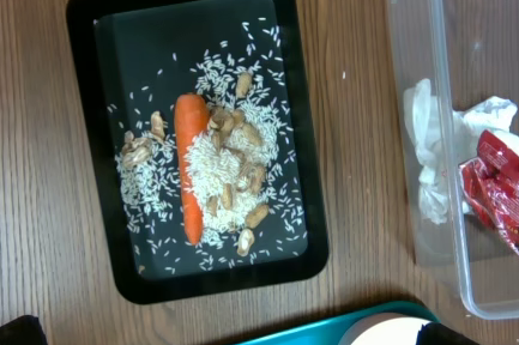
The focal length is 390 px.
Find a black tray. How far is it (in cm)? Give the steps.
Position in the image: (125, 44)
Edge pixels: (90, 148), (310, 116)
Size in pixels = sqrt((310 - 90)^2 + (148 - 116)^2) = 222 px
Real size ≈ 20.3 cm
Distance from the camera = focal length * real size / size in pixels = 390 * 20.3 / 222 = 35.7 cm
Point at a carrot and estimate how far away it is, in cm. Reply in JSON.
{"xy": [191, 112], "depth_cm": 33.0}
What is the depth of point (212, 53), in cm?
35.1
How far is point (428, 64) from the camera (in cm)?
30.3
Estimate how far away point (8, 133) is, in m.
0.358
